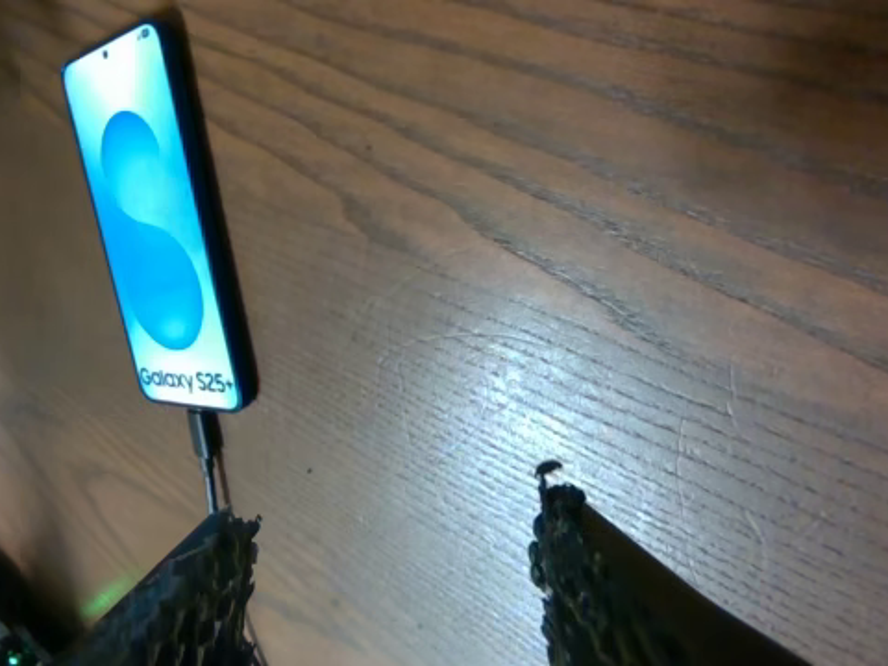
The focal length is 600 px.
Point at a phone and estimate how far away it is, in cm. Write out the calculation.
Location: (130, 91)
Edges: (118, 36), (204, 408)
Apparent size = √((204 - 118)² + (408 - 36)²) = 382 px
Physical size ≈ 15.3 cm
Distance = focal length · physical size / apparent size = 600 · 15.3 / 382 = 24.0 cm
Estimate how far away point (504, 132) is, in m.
0.167
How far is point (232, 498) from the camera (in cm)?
28.8
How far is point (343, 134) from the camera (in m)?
0.196
